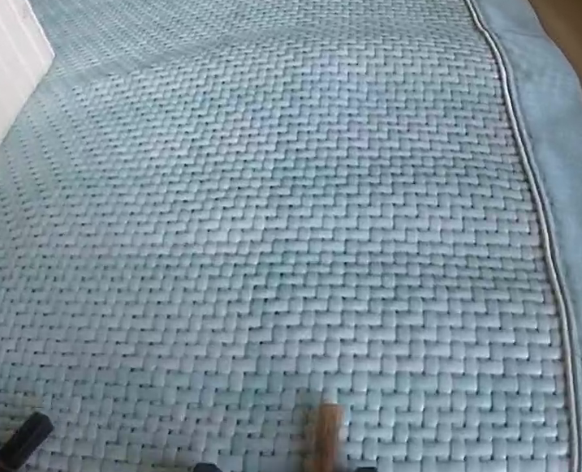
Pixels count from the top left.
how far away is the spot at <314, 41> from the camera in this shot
roughly 0.232m

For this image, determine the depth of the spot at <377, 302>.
roughly 0.148m

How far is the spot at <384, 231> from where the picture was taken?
roughly 0.165m

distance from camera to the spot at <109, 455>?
roughly 0.128m

